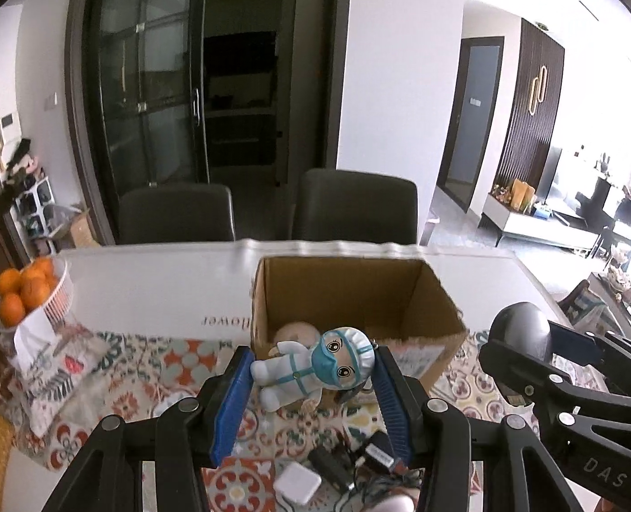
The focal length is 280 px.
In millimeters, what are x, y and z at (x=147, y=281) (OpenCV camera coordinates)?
(-370, 48, 531)

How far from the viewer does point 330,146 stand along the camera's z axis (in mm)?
1338

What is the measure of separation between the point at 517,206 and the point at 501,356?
2.707 meters

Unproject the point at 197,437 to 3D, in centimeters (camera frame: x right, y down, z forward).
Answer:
(-3.3, 5.0, 6.0)

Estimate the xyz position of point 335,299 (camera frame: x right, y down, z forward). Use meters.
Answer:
(0.030, 0.064, 0.410)

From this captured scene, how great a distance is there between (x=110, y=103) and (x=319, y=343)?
1.844 metres

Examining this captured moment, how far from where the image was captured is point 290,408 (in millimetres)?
331

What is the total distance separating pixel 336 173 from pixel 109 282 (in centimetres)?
68.6

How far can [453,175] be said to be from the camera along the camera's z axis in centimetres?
340.5

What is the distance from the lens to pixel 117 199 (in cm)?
147.2

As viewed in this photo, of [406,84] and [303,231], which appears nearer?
[303,231]

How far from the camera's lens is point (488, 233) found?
2.456 meters

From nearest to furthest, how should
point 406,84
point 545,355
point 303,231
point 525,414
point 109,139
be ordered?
point 545,355
point 525,414
point 303,231
point 406,84
point 109,139

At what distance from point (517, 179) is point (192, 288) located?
9.885ft

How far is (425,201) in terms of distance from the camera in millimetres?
1569

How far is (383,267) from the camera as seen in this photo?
1.259ft

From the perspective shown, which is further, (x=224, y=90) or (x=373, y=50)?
(x=224, y=90)

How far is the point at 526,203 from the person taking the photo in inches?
79.29

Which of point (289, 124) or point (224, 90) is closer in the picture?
point (289, 124)

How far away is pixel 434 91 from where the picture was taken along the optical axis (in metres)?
1.169

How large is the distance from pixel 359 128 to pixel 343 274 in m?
1.146

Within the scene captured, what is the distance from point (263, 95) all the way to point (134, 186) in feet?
6.461

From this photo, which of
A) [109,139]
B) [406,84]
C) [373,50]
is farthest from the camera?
[109,139]
